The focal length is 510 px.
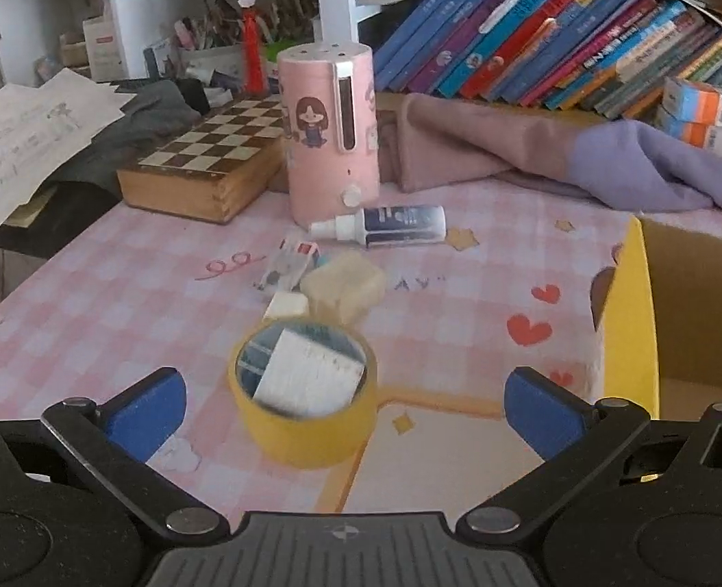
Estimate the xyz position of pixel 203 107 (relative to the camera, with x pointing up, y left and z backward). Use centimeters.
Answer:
(27.4, 23.5, -70.1)

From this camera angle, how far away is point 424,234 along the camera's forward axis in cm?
43.5

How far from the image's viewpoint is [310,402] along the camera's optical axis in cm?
27.0

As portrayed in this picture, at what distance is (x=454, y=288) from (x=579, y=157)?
0.705ft

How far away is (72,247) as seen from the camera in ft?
1.547

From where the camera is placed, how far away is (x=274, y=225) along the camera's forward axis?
48.8 cm

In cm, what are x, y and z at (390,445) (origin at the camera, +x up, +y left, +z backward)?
(-9.0, -1.8, -29.3)

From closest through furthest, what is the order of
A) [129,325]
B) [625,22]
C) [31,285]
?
[129,325] → [31,285] → [625,22]

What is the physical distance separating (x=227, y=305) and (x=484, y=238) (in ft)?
0.769

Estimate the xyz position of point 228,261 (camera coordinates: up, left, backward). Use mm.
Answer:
(27, 117, -441)

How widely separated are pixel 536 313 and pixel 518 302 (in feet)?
0.058

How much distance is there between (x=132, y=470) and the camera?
0.067 meters

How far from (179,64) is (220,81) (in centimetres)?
11.0

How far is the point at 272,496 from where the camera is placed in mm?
268

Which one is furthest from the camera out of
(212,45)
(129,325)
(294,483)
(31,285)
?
(212,45)

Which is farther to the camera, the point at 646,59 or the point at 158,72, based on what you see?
the point at 158,72

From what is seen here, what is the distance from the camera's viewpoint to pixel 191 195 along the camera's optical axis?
0.481 m

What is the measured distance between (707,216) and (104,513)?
601mm

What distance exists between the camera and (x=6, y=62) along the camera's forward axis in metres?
0.828

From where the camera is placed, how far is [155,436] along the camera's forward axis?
10.9 cm

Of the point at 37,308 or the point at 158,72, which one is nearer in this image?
the point at 37,308

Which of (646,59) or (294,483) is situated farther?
(646,59)

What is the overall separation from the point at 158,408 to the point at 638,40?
649 mm
